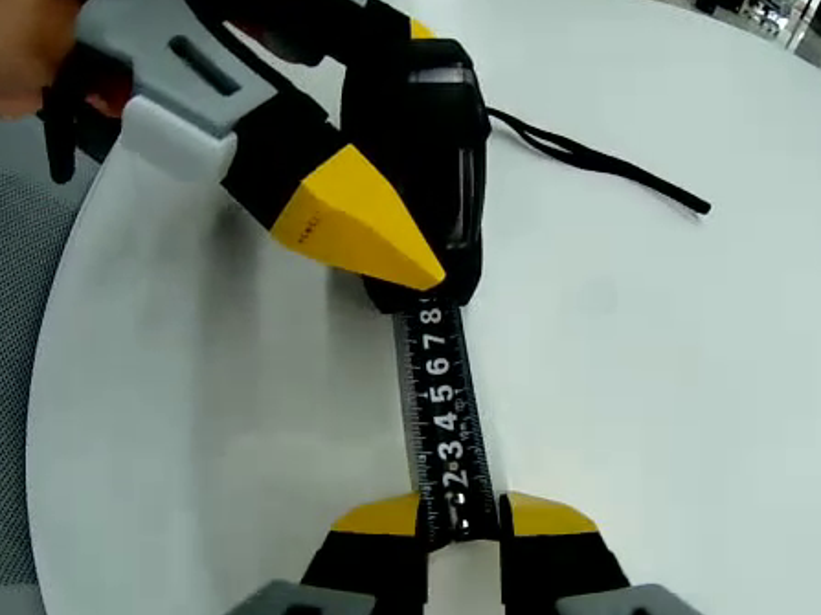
Along the viewing direction, how far away is the tape measure @ (445, 437)? Roughly is fine. -> approximately 120 millimetres
What does the tape measure @ (445, 437) measure across? Roughly is fine. -> approximately 24 millimetres
